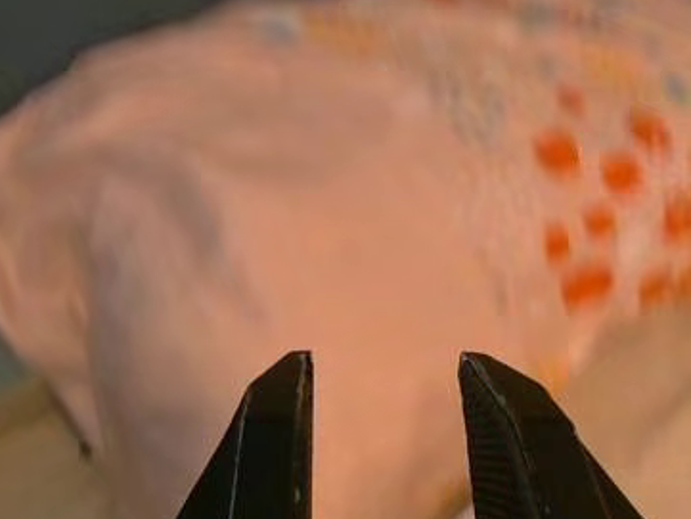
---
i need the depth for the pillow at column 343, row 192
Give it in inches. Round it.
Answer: It's about 17 in away.
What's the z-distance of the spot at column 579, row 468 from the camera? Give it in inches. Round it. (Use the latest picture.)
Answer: 3 in.
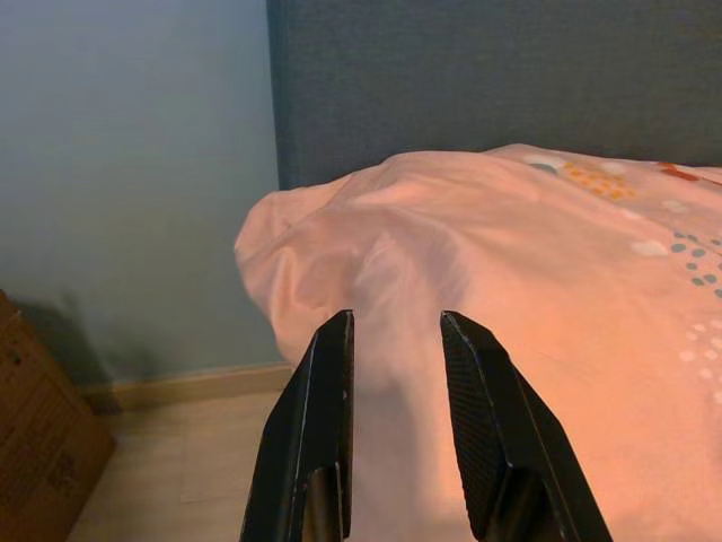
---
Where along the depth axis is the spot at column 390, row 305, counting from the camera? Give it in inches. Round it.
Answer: 12 in.
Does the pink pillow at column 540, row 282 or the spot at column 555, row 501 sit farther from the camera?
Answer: The pink pillow at column 540, row 282.
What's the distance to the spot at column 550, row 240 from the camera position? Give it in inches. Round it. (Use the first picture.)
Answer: That's 18 in.
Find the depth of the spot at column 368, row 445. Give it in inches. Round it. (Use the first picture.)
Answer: Close to 15 in.
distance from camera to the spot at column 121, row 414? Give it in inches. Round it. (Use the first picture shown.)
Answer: I'd say 16 in.
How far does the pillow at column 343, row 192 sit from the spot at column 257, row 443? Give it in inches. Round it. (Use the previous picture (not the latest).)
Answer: Close to 14 in.
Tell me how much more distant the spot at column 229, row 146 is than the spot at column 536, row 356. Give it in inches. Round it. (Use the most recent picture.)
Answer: Looks like 10 in.
